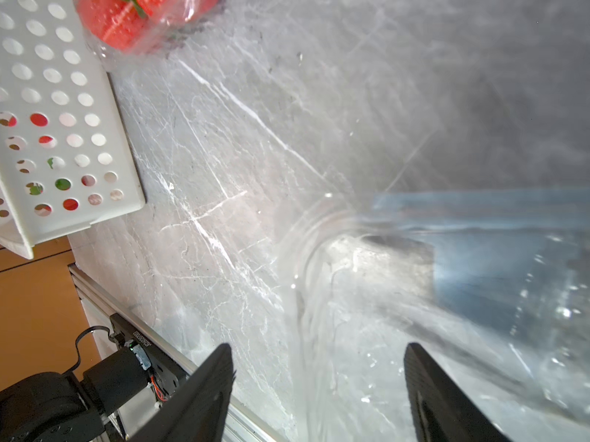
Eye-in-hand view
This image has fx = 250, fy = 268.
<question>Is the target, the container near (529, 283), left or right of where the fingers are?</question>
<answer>Right</answer>
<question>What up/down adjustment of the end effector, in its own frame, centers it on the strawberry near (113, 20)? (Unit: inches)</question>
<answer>Up 4.5 inches</answer>
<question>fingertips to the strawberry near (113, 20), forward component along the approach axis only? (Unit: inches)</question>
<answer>3.6 inches</answer>
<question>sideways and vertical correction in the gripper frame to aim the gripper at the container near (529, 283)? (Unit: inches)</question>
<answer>Right 3.0 inches, up 1.1 inches</answer>
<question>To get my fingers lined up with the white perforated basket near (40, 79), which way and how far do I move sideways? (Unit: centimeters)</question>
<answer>Left 20.6 centimeters</answer>
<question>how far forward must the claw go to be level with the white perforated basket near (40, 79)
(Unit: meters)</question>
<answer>0.139 meters</answer>
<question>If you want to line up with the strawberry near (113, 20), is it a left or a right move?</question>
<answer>Left</answer>
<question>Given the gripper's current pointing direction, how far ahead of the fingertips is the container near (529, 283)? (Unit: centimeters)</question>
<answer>0.8 centimeters</answer>
